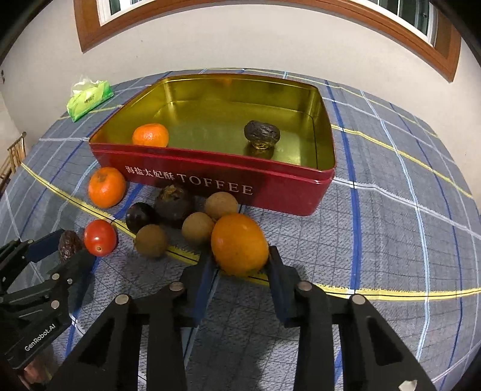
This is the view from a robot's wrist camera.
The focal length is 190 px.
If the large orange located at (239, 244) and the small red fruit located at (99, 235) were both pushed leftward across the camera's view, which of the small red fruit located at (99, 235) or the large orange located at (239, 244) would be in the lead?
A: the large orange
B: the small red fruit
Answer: B: the small red fruit
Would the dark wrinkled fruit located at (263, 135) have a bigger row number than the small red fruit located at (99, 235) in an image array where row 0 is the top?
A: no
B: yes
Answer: A: no
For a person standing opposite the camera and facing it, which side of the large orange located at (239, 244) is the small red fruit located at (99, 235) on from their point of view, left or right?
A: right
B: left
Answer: A: right
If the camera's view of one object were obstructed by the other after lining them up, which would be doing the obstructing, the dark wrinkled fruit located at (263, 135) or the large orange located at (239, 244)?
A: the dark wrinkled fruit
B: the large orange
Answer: B: the large orange
